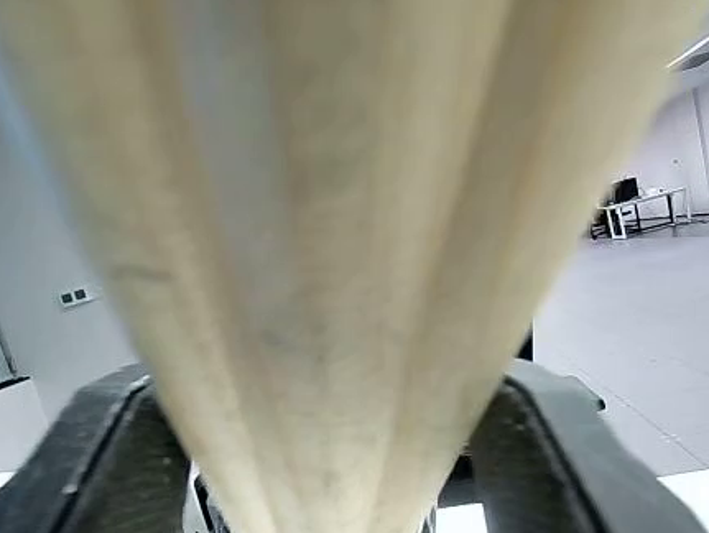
Find the depth of the spot at (104, 469).
1: 5.6 cm
2: 2.6 cm

1

Estimate depth: the spot at (487, 387).
1: 3.1 cm
2: 0.7 cm
3: 6.5 cm
4: 1.4 cm

3

is the spot at (362, 55) behind the spot at (143, 412) depth-wise
1: Yes
2: No

2

Camera distance of the spot at (298, 372)?
1: 3.6 cm
2: 5.9 cm
3: 9.7 cm

2

What's the camera's distance to the spot at (400, 101)?
1: 7.2 cm
2: 2.9 cm
3: 4.5 cm

3

Please report the distance between the lens and the spot at (438, 369).
1: 14.9 cm
2: 9.6 cm
3: 6.2 cm

3

